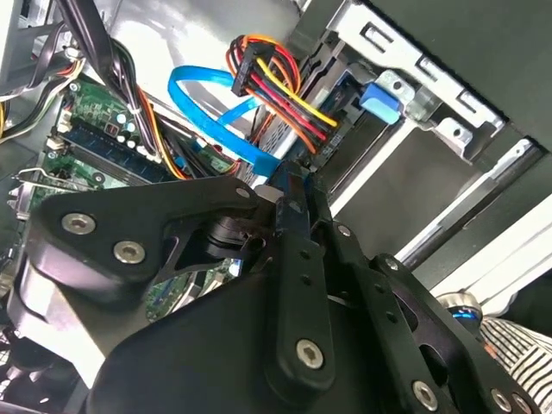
Find the depth of point (511, 272).
1) 0.825 m
2) 0.406 m
2) 0.406 m
Along the viewing direction, how far away is point (28, 187)?
1) 0.301 m
2) 0.142 m
1) 0.301 m
For my depth test, please say which of point (254, 287) and point (500, 230) is the farther object.
1) point (500, 230)
2) point (254, 287)
1) point (500, 230)
